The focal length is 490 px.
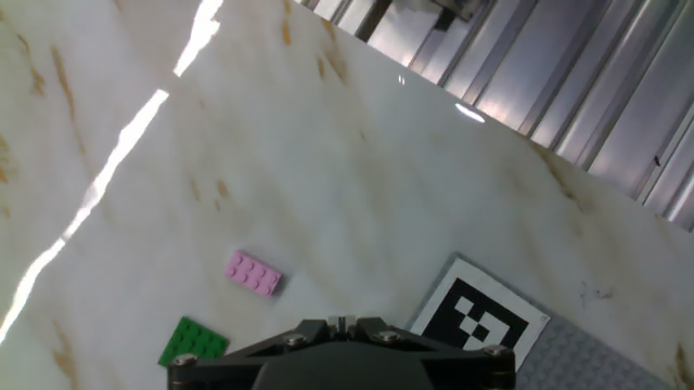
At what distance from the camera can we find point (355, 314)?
300 mm

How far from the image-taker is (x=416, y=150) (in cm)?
30.6

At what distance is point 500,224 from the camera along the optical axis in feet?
0.989

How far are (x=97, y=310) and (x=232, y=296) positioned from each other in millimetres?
84

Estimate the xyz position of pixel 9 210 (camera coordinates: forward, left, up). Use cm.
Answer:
(30.9, 21.5, -1.3)

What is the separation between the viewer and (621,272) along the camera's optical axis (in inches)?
11.74

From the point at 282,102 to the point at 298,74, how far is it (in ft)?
0.068

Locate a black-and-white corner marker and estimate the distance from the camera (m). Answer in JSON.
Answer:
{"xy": [478, 314], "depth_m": 0.296}

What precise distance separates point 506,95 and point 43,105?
293 millimetres

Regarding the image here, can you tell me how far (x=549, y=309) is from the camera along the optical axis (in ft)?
0.977

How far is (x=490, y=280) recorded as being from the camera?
0.298 meters

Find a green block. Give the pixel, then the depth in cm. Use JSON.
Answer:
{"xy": [194, 341], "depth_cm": 29.9}

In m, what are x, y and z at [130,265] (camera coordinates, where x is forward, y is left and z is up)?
(0.305, 0.136, -0.047)

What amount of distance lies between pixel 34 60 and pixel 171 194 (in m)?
0.125

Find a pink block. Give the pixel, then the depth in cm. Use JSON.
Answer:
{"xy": [255, 274], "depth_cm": 29.4}

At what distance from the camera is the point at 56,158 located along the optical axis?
310 millimetres

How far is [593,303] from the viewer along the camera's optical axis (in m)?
0.298
